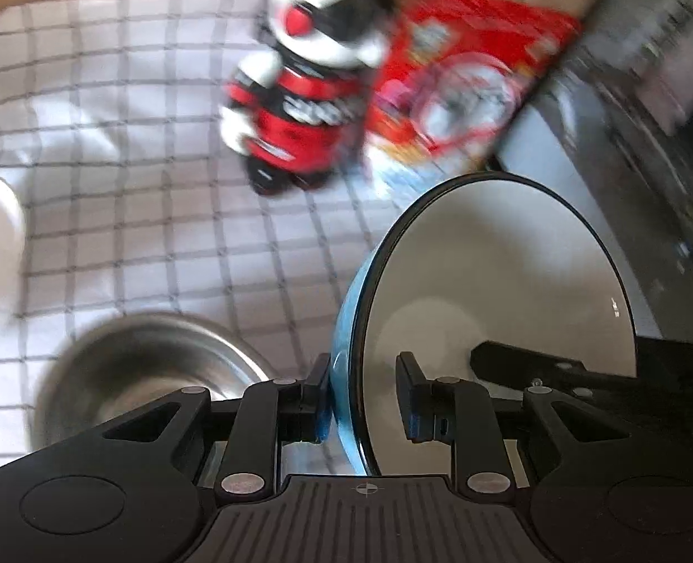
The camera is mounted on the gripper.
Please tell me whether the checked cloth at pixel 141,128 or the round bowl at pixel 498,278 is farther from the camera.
the checked cloth
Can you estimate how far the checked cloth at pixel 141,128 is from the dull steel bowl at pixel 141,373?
about 22.6 cm
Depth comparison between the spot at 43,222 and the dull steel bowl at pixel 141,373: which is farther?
the spot at 43,222
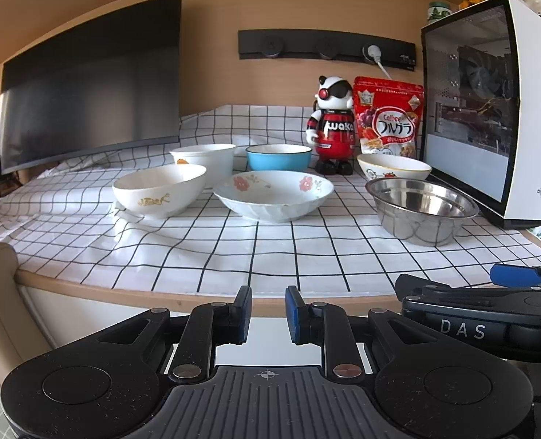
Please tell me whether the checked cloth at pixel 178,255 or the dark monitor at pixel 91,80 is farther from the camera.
the dark monitor
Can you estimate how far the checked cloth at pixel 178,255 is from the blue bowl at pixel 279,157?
about 29.4 cm
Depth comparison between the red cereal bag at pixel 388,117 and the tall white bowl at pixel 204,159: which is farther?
the red cereal bag
